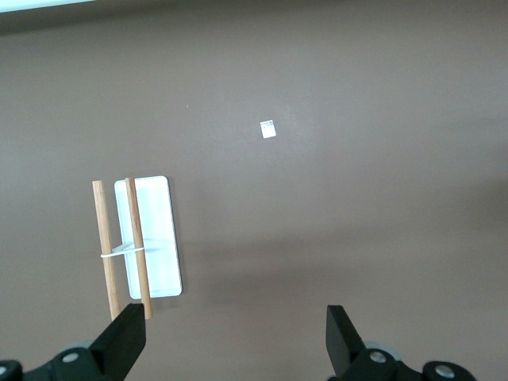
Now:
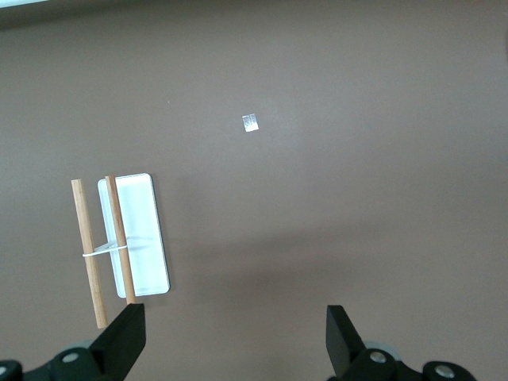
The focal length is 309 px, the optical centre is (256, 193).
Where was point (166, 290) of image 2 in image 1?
[178, 293]
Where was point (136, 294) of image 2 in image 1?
[151, 295]
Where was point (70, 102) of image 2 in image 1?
[90, 104]
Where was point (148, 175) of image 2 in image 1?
[164, 178]
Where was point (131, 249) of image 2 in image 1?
[146, 251]
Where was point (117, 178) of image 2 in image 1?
[135, 180]
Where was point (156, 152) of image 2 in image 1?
[174, 155]
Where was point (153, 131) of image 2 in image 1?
[171, 134]
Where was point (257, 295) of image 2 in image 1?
[269, 300]
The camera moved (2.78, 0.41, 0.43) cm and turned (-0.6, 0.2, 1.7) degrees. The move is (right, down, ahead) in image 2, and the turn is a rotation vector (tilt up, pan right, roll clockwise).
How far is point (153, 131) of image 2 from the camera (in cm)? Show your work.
Same point in image 1: (171, 134)
Lens distortion: small
Corrected for the turn = (171, 134) rotated by (0.6, -0.2, -1.7) degrees = (168, 133)
Disparity in x = 168 − 153 = 15 px
Pixels from centre = 168 − 256 = -88 px
Depth = (focal length × move right − pixels from centre × move ahead) ÷ disparity = (309 × 2.78 − (-88) × 0.43) ÷ 15 = (859.02 − (-37.84)) ÷ 15 = 896.86 ÷ 15 = 59.8 cm
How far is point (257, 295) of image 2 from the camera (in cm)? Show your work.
Same point in image 1: (269, 300)
Lens distortion: small
Corrected for the turn = (269, 300) rotated by (0.6, -0.2, -1.7) degrees = (271, 296)
Disparity in x = 271 − 257 = 14 px
Pixels from centre = 271 − 256 = 15 px
Depth = (focal length × move right − pixels from centre × move ahead) ÷ disparity = (309 × 2.78 − 15 × 0.43) ÷ 14 = (859.02 − 6.45) ÷ 14 = 852.57 ÷ 14 = 60.9 cm
